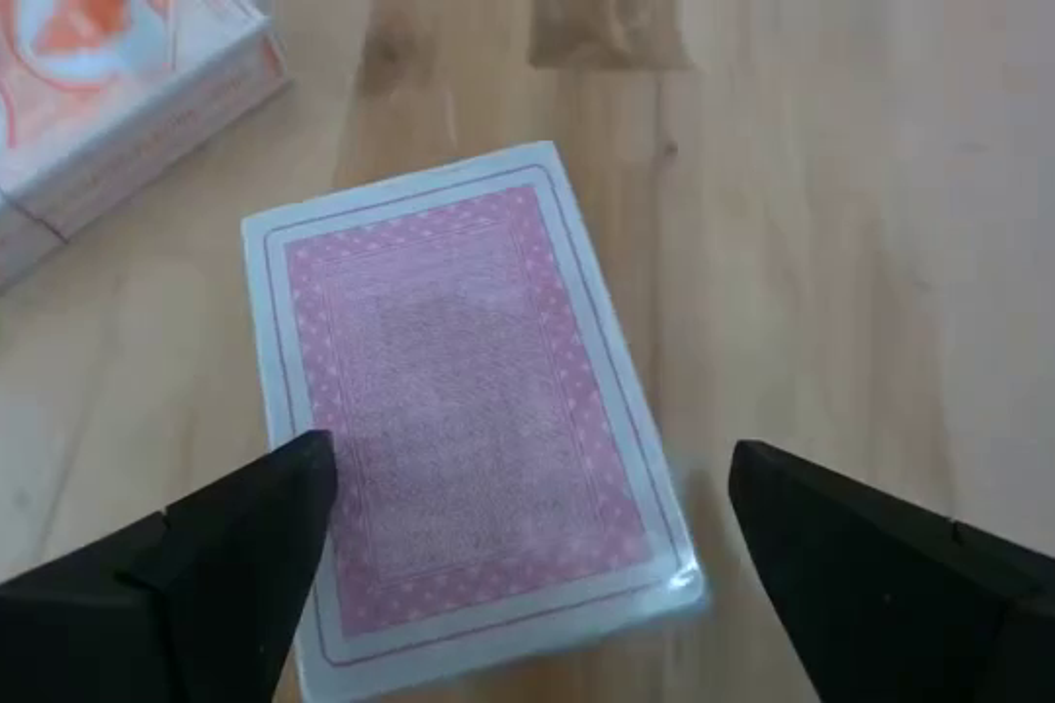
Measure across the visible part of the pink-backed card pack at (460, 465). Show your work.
Actual span ≈ 9.5 cm
Endpoints: (387, 180), (509, 656)
Apparent span = √((509 − 387)² + (656 − 180)²) = 491 px
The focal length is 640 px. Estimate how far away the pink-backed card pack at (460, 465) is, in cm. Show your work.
Depth = focal length × actual span / apparent span = 640 × 9.5 / 491 = 12.4 cm
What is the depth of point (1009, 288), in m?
0.124
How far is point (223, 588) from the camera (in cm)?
7.1
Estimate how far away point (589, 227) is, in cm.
13.4
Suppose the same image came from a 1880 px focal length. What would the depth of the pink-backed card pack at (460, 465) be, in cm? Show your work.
Depth = focal length × actual span / apparent span = 1880 × 9.5 / 491 = 36.4 cm
